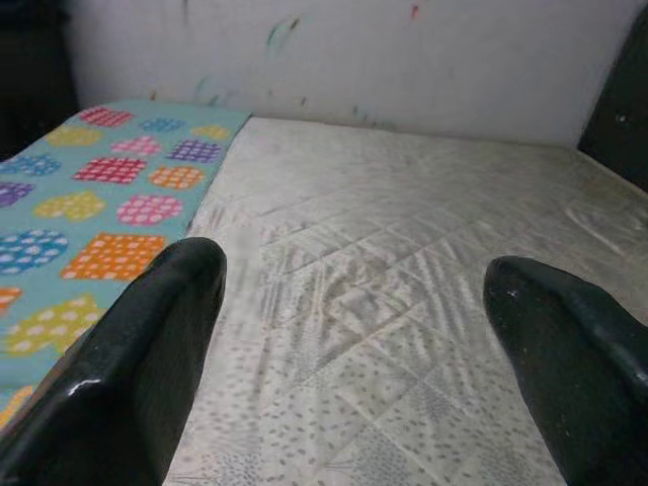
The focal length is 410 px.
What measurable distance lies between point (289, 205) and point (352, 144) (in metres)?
0.475

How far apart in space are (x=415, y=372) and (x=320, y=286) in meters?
0.212

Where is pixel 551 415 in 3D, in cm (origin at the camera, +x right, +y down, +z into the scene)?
(4.1, 3.2, 7.6)

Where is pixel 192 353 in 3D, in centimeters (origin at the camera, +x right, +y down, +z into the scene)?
(-2.7, 2.2, 8.3)

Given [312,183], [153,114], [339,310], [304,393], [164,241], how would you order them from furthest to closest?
1. [153,114]
2. [312,183]
3. [164,241]
4. [339,310]
5. [304,393]

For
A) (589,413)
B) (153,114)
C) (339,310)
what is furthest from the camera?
(153,114)

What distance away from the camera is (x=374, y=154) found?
1253 mm

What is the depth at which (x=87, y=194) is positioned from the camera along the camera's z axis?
864 millimetres

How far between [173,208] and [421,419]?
2.065 ft

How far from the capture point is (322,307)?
2.112ft

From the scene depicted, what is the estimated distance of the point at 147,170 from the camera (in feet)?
3.226

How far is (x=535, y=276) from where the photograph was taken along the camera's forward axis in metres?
0.085

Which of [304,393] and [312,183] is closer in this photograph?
[304,393]

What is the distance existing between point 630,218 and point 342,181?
0.742 metres

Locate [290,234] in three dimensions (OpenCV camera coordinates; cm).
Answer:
(-7.4, -1.7, 81.6)

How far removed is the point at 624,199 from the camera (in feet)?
3.797

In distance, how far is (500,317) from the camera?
0.095 metres

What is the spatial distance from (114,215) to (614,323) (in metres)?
0.881

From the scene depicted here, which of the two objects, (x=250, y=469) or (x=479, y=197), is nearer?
(x=250, y=469)

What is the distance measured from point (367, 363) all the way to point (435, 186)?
2.159ft

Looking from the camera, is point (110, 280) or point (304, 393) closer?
point (304, 393)

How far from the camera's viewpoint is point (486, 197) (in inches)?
41.99

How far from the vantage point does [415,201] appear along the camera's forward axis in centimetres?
99.6
